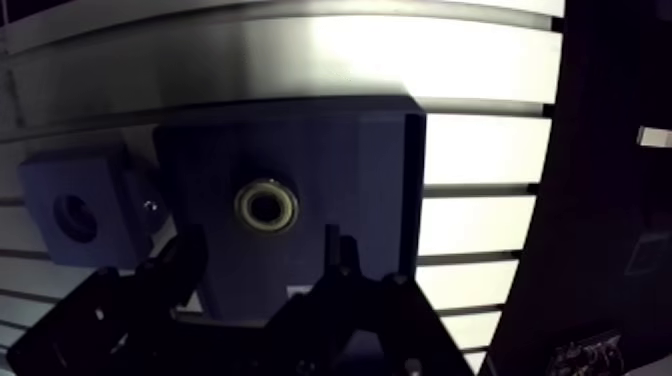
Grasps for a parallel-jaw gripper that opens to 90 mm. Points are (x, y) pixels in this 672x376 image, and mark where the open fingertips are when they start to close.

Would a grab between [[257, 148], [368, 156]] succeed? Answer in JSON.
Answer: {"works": false, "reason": "misses"}

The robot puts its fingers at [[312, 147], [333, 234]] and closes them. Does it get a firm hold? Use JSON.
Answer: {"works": false, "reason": "misses"}

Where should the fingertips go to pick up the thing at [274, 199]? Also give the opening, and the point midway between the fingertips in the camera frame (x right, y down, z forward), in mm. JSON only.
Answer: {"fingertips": [[218, 188], [316, 217]], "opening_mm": 56, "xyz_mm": [-34, 3, 204]}

